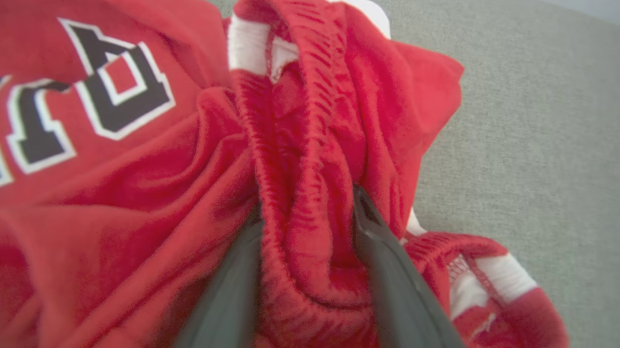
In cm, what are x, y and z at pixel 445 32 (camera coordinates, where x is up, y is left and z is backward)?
(9.9, -9.4, -17.0)

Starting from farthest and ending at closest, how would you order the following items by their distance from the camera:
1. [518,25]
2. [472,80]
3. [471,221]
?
[518,25] → [472,80] → [471,221]

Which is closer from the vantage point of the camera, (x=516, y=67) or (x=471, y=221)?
(x=471, y=221)

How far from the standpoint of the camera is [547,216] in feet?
0.43

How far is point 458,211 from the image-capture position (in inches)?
4.92

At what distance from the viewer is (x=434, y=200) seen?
0.411 ft

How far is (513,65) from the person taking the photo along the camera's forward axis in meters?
0.17

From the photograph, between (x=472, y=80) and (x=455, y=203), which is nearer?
(x=455, y=203)

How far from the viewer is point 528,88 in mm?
160

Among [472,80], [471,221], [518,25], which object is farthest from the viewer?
[518,25]

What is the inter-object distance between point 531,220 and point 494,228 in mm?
25

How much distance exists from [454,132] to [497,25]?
4.48 inches

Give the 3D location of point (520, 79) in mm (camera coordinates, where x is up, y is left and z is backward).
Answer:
(64, -142, -162)

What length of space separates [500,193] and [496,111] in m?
0.05

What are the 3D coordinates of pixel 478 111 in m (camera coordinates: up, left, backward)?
(0.038, -0.103, -0.148)

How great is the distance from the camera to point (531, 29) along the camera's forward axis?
0.19 meters

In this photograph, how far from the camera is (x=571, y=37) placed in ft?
0.64

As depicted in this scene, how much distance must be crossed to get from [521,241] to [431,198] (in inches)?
2.12

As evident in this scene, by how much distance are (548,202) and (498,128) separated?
0.05 meters

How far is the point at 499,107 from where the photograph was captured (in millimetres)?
151

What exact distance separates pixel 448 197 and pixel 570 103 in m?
0.13

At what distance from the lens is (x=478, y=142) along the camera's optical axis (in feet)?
0.46
